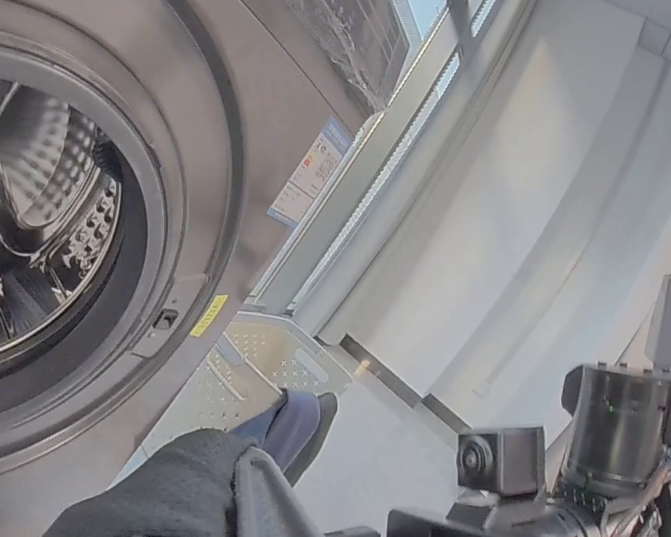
Q1. Kindly provide the distance between the surface at (12,315) and the surface at (436,1). Measure in centimeters.
A1. 226.1 centimetres.

Q2. Between the surface at (99,302) and the surface at (356,332), how far is it in centimeters?
A2. 229.6 centimetres.

Q3. what depth is the surface at (436,1) at
Measure in centimeters.
A3. 187.9 centimetres.

Q4. Is it the surface at (99,302) or the surface at (12,315) that's farther from the camera?
A4. The surface at (12,315).

